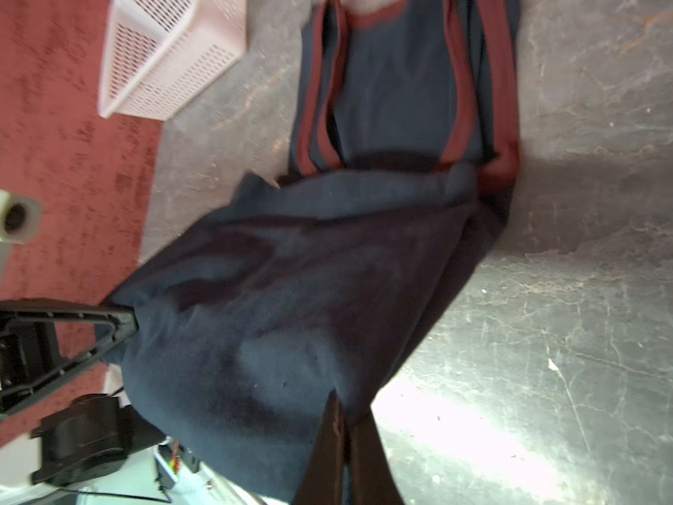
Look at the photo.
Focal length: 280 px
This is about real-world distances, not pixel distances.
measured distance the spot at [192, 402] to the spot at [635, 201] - 284 millimetres.
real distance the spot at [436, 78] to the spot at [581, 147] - 131 millimetres.
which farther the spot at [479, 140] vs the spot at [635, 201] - The spot at [479, 140].
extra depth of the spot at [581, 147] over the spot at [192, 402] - 56 millimetres.
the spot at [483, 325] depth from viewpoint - 224 millimetres.
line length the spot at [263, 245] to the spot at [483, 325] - 193 millimetres.
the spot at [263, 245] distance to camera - 251 millimetres.
